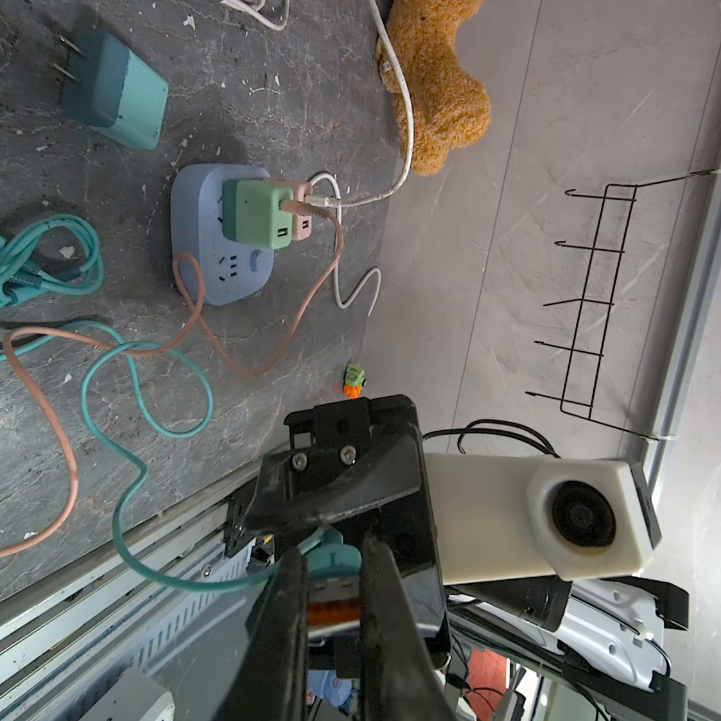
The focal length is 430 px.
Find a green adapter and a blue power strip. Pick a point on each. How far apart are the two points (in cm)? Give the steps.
Green adapter: at (255, 219), depth ~ 29.9 cm
Blue power strip: at (220, 276), depth ~ 32.5 cm
Offset across the image ~ 4.6 cm
Depth offset = 32.5 - 29.9 = 2.6 cm
Distance = sqrt(offset across the image**2 + depth offset**2) = sqrt(4.6**2 + 2.6**2) = 5.3 cm
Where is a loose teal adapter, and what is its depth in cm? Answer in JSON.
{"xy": [114, 91], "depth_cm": 22.3}
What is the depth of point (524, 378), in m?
0.726
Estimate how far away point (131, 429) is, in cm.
31.6
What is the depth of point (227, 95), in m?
0.337
